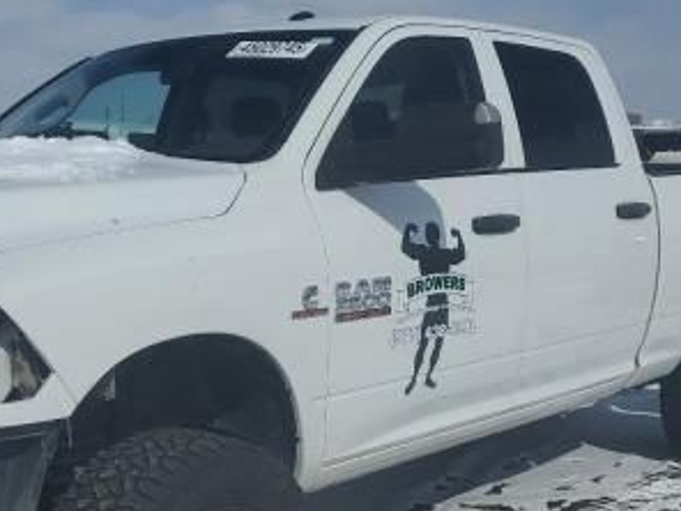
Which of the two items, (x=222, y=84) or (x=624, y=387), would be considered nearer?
(x=222, y=84)

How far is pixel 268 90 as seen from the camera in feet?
12.5

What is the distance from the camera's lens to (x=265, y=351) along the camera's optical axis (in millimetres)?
3222

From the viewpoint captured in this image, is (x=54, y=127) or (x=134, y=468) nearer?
(x=134, y=468)

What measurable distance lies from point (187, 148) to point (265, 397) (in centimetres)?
87

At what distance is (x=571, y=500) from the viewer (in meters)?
5.42

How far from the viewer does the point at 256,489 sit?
3.02 m

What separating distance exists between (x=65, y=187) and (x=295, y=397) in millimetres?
919

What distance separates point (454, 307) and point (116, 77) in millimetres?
1505

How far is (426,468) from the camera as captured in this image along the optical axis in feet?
19.1

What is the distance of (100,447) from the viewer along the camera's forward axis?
10.9 ft

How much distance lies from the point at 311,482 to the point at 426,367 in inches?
22.2

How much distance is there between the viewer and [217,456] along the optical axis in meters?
2.94

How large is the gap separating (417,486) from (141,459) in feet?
9.37

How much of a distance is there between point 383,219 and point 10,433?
1.46 meters

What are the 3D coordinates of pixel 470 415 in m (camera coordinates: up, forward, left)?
(-0.56, 4.19, -0.45)

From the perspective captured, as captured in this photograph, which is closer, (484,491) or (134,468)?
(134,468)

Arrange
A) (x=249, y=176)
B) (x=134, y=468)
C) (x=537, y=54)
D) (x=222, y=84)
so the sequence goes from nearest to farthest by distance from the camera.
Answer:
(x=134, y=468) → (x=249, y=176) → (x=222, y=84) → (x=537, y=54)

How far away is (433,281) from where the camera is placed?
12.6 feet

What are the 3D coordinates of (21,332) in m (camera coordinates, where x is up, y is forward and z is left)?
(-0.17, 2.59, 0.71)

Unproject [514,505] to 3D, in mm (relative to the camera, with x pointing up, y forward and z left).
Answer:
(-1115, 5307, -772)

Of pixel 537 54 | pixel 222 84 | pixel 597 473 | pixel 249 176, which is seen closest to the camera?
pixel 249 176

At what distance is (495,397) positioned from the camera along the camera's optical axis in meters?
4.31
